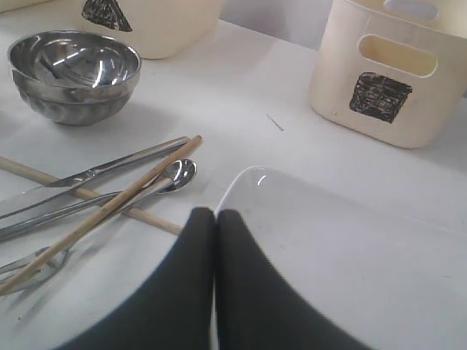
- Is the knife at pixel x=20, y=202 inside a full-height crop that spans from the image's left edge to the gripper?
- yes
- If the wrist camera were aimed at the knife at pixel x=20, y=202, which way should it pan to aim at the cutlery at pixel x=168, y=182, left or right?
- right
